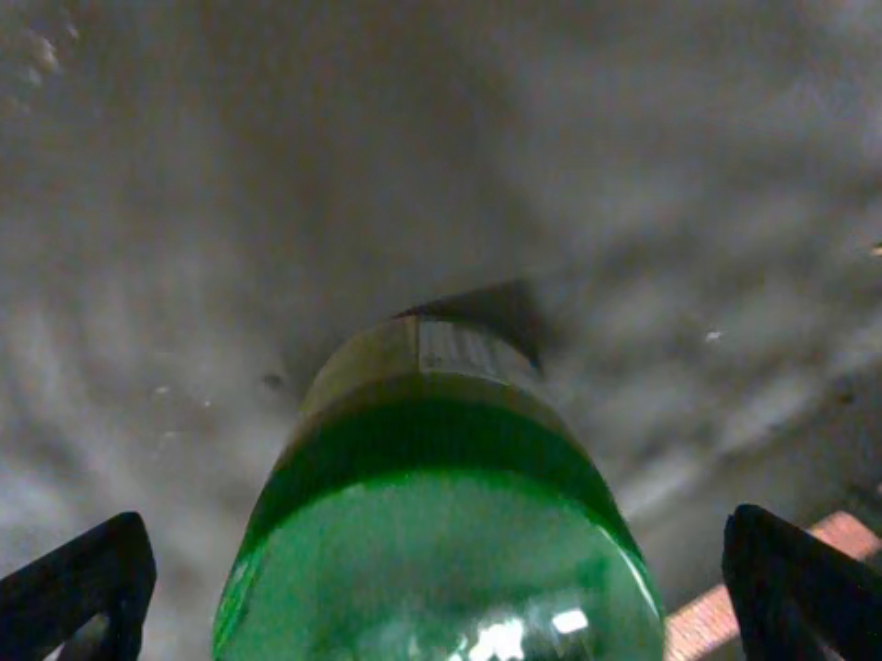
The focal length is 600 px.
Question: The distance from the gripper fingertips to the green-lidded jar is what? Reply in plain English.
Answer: The gap is 0.019 m.

